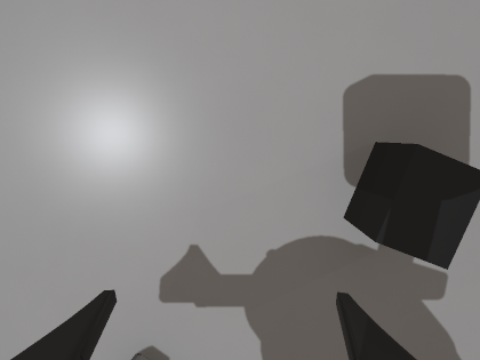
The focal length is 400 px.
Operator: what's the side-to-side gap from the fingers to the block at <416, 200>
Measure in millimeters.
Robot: 65 millimeters to the right
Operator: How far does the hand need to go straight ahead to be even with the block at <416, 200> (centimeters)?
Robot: roughly 3.0 centimeters
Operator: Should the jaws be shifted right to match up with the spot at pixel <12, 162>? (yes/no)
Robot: no
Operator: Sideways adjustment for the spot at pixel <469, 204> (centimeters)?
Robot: 8.4 centimeters to the right
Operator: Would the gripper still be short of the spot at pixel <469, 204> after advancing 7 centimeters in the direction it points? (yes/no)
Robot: no
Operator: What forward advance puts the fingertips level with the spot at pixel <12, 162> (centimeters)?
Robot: roughly 6.4 centimeters
